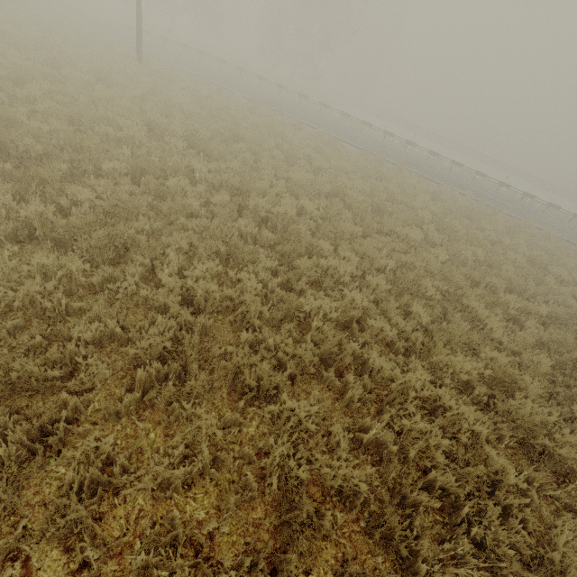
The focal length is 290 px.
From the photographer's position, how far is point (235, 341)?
14.2 ft

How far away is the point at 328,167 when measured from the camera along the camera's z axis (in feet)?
41.5

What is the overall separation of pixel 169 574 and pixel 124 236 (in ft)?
13.5

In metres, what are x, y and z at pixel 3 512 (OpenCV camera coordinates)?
(-2.18, 1.71, 2.20)

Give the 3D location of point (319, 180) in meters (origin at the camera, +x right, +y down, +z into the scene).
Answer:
(1.11, -3.84, 10.29)

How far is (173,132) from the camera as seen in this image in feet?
29.7

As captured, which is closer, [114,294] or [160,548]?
[160,548]

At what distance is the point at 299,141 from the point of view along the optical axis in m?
14.1

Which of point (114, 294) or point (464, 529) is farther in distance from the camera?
point (114, 294)

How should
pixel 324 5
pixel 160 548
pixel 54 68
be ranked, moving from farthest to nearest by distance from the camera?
1. pixel 324 5
2. pixel 54 68
3. pixel 160 548

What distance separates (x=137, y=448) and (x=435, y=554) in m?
3.05

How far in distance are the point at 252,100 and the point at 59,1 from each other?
25056mm

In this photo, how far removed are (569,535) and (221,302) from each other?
517 cm

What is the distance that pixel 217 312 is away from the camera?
465 centimetres

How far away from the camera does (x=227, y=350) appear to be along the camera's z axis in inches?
155

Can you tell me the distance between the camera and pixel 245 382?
353 centimetres

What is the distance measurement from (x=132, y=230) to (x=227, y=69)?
31.3m

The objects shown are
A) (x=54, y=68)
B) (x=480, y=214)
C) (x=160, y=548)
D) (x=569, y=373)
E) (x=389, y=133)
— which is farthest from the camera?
(x=389, y=133)

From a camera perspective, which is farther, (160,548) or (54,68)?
(54,68)

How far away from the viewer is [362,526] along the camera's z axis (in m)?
3.05

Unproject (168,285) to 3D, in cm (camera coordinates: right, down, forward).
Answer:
(-180, -5, 430)

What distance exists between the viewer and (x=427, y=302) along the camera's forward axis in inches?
247

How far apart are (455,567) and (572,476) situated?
2958 millimetres
